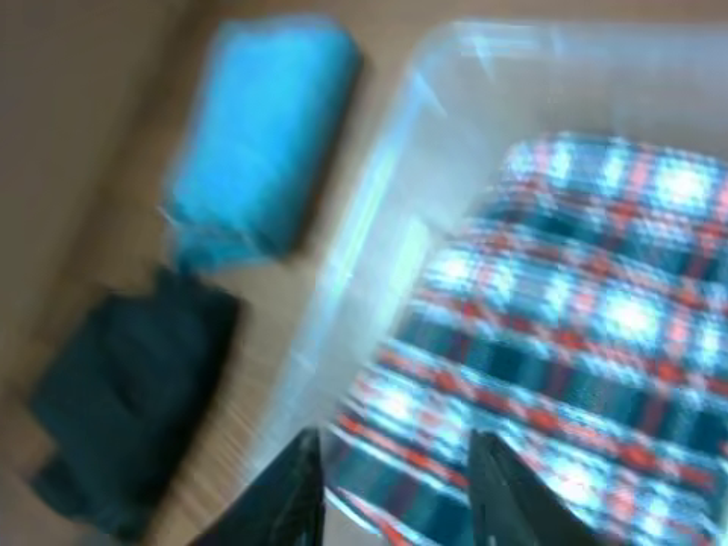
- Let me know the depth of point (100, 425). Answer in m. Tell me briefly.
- The camera is separated from point (100, 425) by 0.460 m.
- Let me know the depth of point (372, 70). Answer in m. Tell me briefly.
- The camera is separated from point (372, 70) by 0.470 m.
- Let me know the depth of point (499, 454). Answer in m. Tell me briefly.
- The camera is separated from point (499, 454) by 0.078 m.
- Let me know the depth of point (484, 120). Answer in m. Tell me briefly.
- The camera is separated from point (484, 120) by 0.291 m.
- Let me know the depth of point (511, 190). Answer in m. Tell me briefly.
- The camera is separated from point (511, 190) by 0.257 m.
